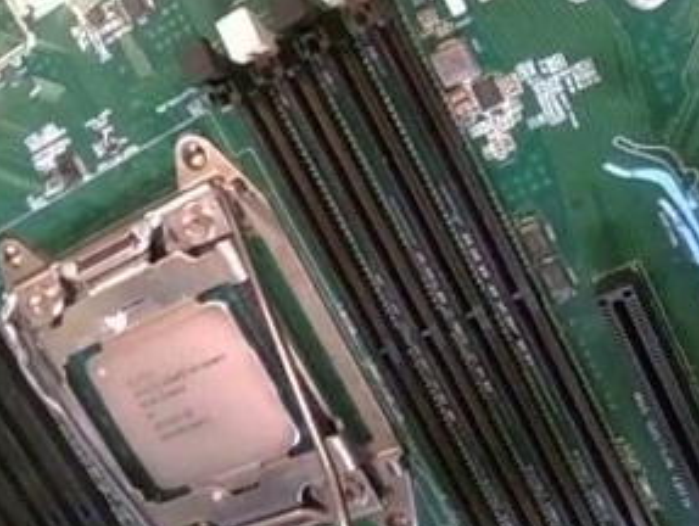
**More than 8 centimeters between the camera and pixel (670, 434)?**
Yes

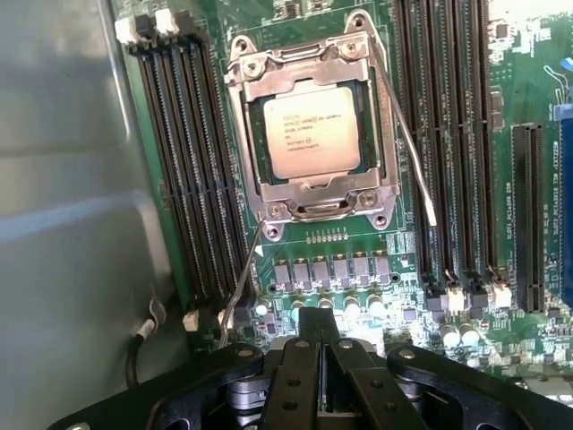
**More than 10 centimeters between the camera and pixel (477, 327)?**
Yes

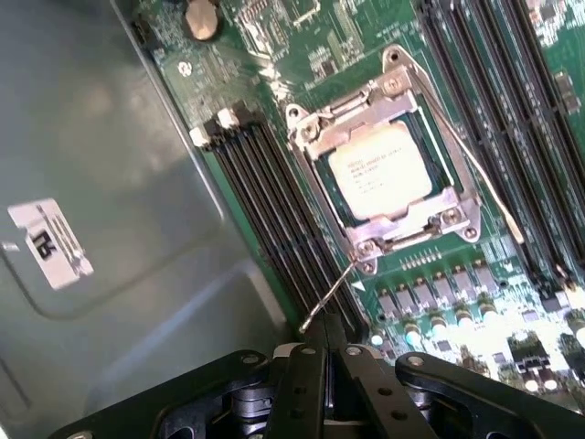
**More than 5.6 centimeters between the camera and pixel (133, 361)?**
Yes

